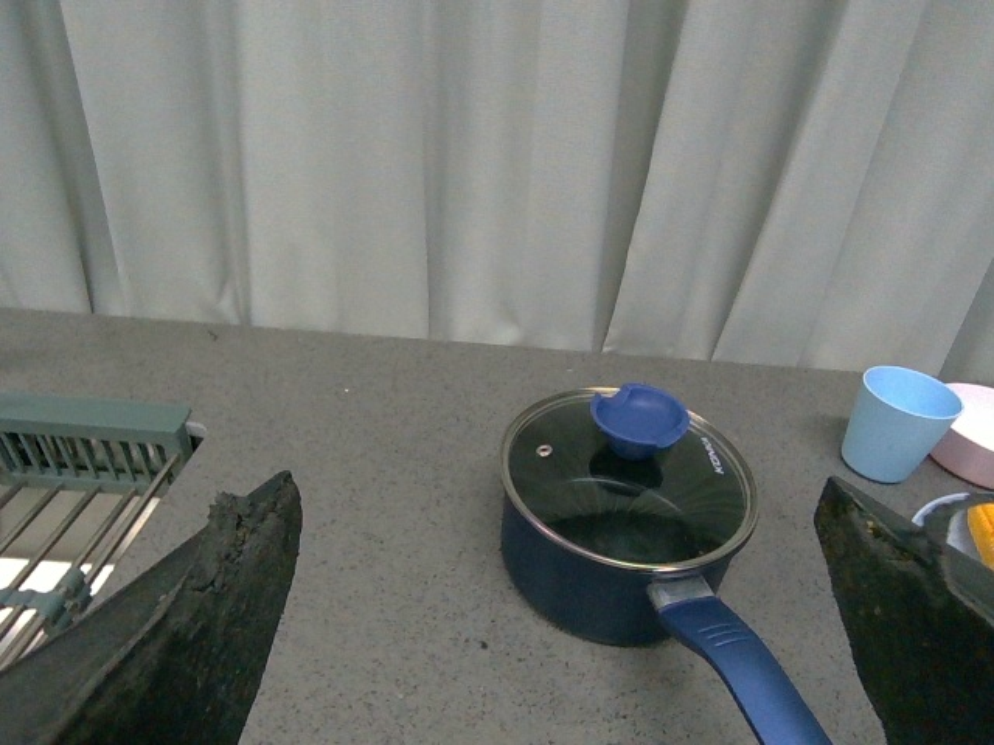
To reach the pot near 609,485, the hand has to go right.
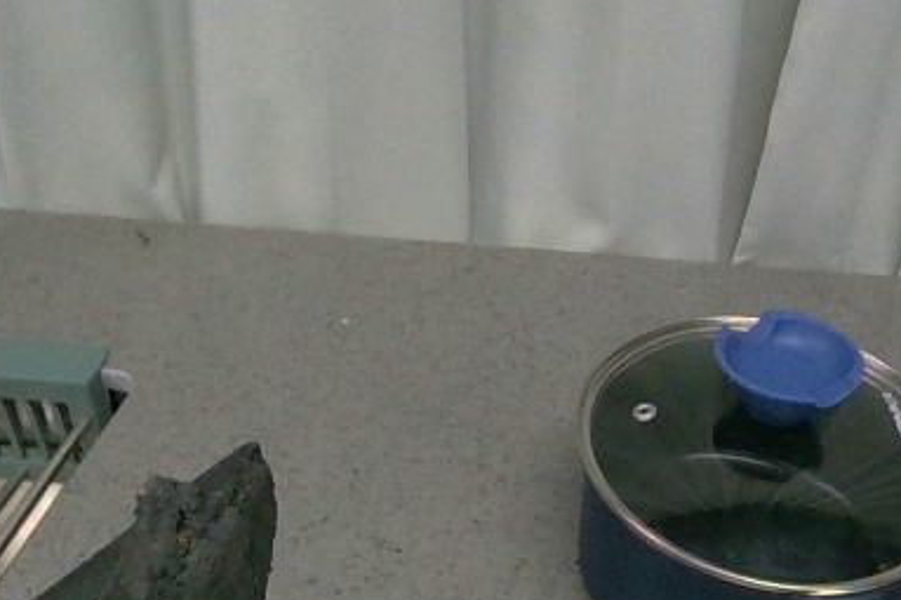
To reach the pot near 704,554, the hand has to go right.
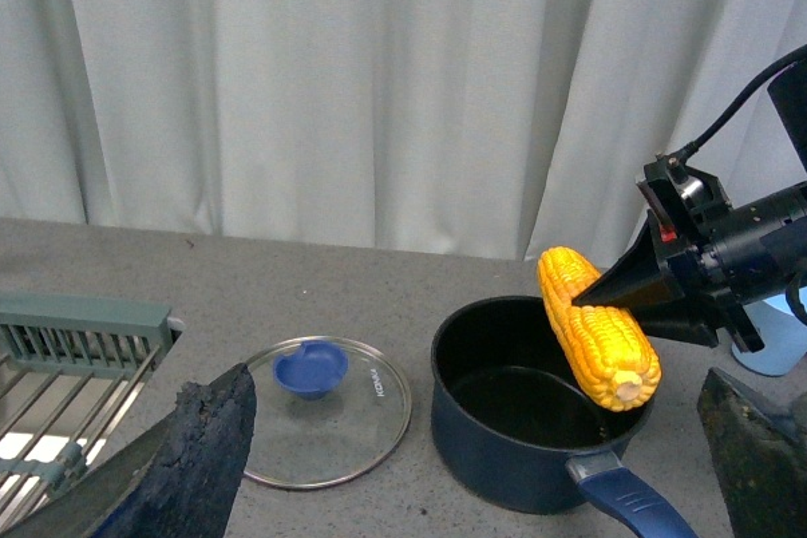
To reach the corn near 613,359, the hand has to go right.
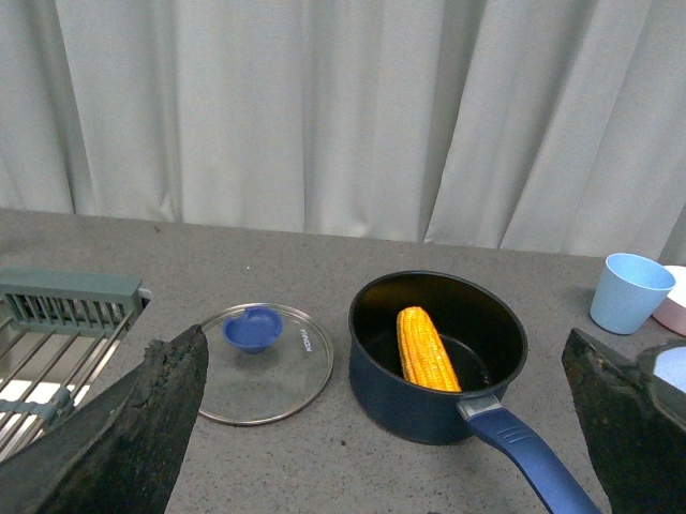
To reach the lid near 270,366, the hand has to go left.
